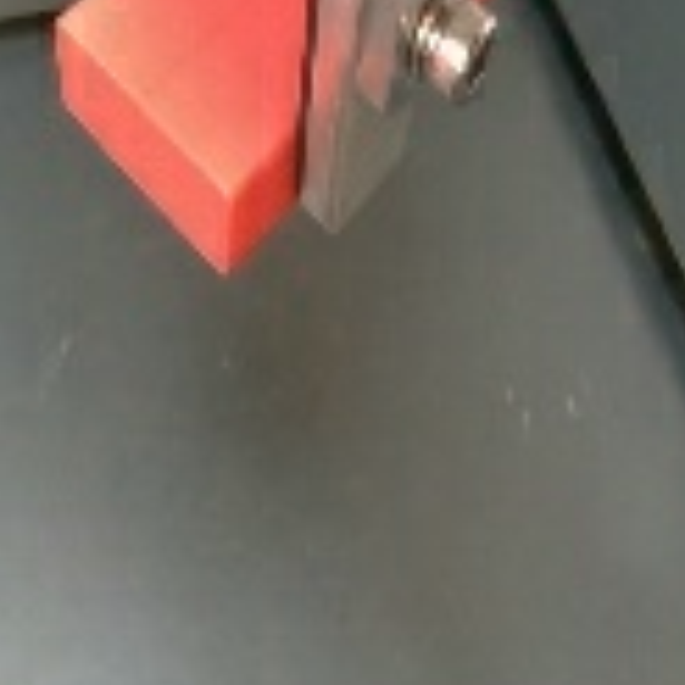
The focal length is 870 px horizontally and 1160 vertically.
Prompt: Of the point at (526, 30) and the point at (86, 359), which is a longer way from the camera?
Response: The point at (526, 30).

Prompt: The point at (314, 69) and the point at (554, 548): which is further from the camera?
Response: The point at (554, 548).

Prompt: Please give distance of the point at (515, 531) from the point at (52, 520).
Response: 12 centimeters.

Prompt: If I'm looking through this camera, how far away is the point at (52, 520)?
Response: 21 centimeters.

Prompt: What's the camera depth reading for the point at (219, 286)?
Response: 25 centimeters.

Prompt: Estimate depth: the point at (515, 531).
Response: 23 centimeters.

